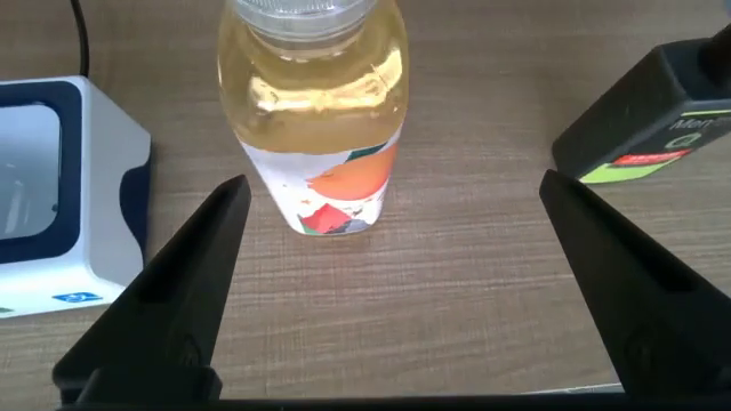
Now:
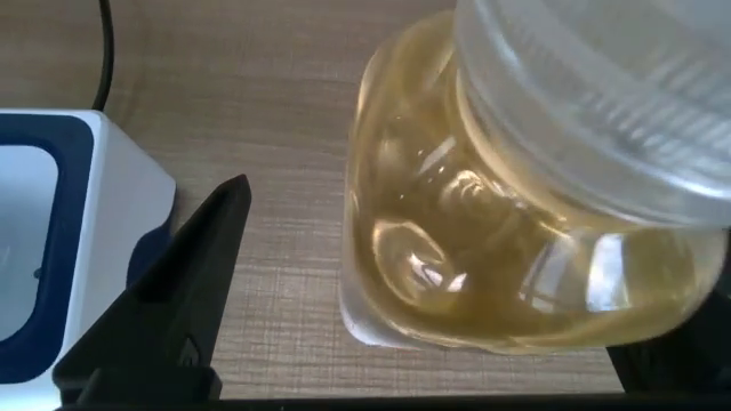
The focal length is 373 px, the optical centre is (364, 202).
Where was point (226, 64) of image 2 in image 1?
[183, 41]
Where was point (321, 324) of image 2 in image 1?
[273, 228]
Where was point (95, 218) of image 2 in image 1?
[90, 154]
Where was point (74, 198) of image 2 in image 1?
[73, 140]
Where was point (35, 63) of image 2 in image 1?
[24, 54]
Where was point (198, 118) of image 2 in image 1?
[163, 86]
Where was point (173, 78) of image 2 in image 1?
[139, 56]
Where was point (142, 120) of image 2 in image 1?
[118, 92]
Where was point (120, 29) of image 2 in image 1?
[90, 20]
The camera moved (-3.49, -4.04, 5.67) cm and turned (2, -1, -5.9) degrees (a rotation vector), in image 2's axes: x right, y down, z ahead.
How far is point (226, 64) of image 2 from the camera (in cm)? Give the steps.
Same point in image 1: (183, 41)
Lens distortion: small
Corrected for the turn = (183, 41) rotated by (-2, 1, 5.9) degrees = (210, 40)
Shift in y = 40 - 64 = -24 px
Pixels from centre = 40 - 202 = -162 px
Depth = (focal length * move down - pixels from centre * move ahead) / shift = (373 * (-4.04) - (-162) * 5.67) / (-24) = (-1506.92 - (-918.54)) / (-24) = -588.38 / (-24) = 24.5 cm
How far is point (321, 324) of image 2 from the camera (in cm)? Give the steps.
Same point in image 1: (273, 228)
Lens distortion: small
Corrected for the turn = (273, 228) rotated by (-2, 1, 5.9) degrees = (277, 232)
Shift in y = 232 - 324 = -92 px
Pixels from centre = 232 - 202 = 30 px
Depth = (focal length * move down - pixels from centre * move ahead) / shift = (373 * (-4.04) - 30 * 5.67) / (-92) = (-1506.92 - 170.1) / (-92) = -1677.02 / (-92) = 18.2 cm
